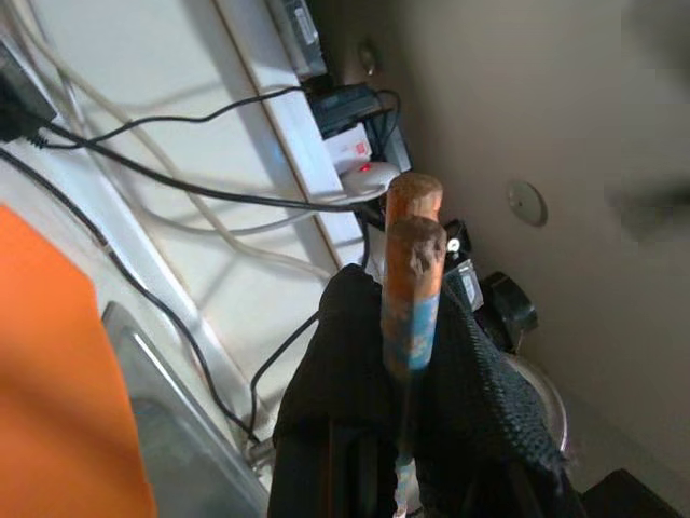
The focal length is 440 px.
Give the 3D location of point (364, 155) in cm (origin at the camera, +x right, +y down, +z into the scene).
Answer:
(1.8, -12.2, 49.8)

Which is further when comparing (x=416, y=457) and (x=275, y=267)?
(x=275, y=267)

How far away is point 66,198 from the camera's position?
351 mm

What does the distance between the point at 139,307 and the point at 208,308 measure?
0.10m

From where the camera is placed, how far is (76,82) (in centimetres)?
36.0

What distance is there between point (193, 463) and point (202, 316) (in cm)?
15.0

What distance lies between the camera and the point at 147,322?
396 mm

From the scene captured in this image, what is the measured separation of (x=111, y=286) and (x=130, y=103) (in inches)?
6.42

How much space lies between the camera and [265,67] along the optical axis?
15.69 inches

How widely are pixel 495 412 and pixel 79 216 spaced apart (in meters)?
0.40

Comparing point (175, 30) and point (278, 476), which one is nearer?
point (278, 476)

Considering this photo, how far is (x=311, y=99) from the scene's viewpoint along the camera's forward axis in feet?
1.58

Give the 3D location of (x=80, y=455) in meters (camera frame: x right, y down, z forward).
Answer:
(-0.101, 0.072, 0.165)

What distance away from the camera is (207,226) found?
458 millimetres

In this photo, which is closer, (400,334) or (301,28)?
(400,334)

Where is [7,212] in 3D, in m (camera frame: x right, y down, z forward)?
(-0.145, -0.022, 0.185)

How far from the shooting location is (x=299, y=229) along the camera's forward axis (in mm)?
490

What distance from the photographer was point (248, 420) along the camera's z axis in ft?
1.72

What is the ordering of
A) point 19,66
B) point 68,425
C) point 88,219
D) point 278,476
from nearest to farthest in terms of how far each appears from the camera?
point 278,476
point 68,425
point 19,66
point 88,219

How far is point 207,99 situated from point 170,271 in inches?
6.96

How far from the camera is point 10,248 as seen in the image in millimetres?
177

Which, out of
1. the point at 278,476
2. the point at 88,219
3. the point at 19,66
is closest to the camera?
the point at 278,476

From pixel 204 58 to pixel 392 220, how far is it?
402 mm
